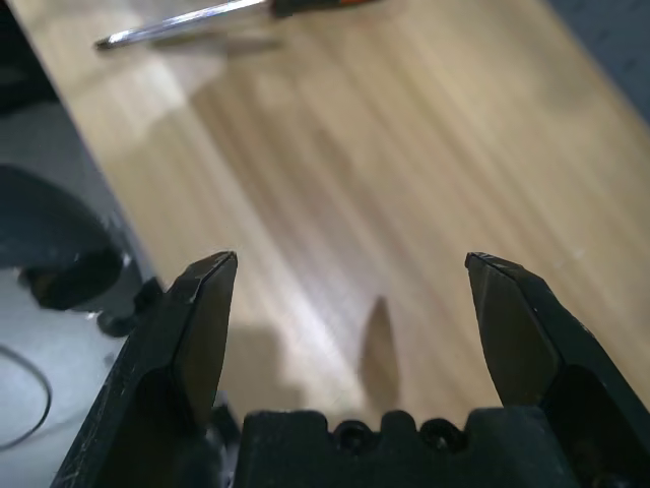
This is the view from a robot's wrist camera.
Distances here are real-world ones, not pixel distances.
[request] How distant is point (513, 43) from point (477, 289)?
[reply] 19.7 centimeters
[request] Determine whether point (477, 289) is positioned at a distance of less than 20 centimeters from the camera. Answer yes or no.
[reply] Yes
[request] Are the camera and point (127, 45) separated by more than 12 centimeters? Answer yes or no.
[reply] Yes
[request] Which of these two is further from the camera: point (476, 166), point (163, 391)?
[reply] Point (476, 166)
